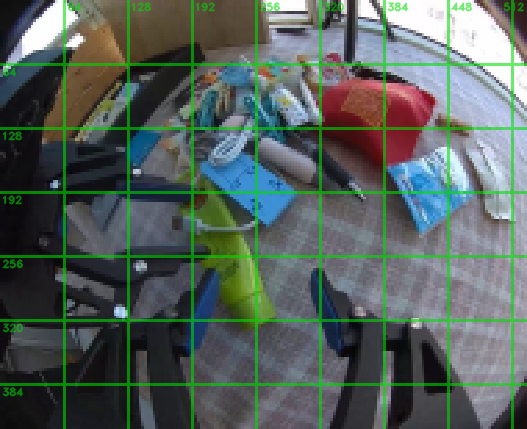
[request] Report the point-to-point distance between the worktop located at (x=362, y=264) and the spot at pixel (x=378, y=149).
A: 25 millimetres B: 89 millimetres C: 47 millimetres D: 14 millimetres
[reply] B
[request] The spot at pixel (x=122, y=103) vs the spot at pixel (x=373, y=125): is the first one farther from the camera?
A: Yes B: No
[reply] A
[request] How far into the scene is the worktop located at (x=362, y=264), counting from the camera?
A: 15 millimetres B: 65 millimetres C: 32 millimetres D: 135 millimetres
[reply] D
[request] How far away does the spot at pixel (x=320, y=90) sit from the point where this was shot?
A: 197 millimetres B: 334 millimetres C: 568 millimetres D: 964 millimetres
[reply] A
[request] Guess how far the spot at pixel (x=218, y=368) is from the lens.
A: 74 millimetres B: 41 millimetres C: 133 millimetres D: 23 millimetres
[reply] C
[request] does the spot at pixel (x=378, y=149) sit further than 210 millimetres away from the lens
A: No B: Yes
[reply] A
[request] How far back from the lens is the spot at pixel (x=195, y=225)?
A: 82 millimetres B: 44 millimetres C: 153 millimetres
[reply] C
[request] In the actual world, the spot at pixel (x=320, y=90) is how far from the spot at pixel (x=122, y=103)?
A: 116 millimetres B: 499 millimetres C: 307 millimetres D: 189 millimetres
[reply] C
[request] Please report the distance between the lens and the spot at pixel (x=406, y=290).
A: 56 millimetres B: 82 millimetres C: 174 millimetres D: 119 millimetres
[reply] D
